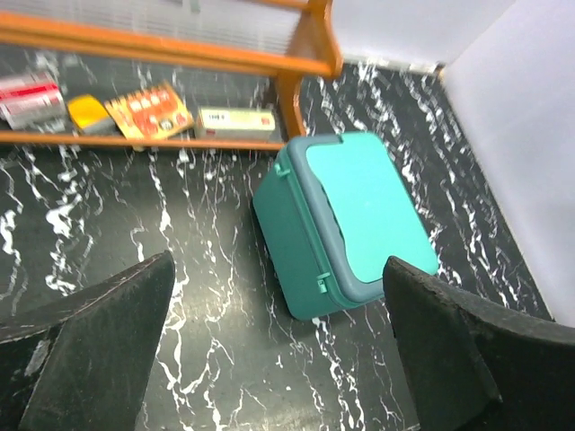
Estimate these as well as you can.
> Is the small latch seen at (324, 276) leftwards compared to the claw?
No
